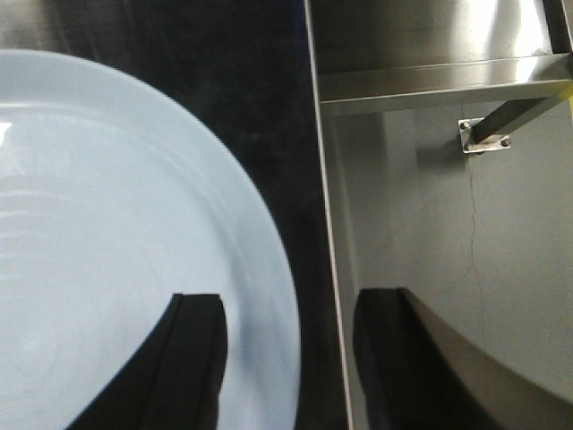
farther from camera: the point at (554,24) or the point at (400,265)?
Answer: point at (400,265)
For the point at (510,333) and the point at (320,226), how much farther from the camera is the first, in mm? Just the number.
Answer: 769
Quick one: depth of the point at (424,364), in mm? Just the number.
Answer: 86
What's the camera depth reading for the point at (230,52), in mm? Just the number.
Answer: 164
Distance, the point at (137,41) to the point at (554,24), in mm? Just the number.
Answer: 648
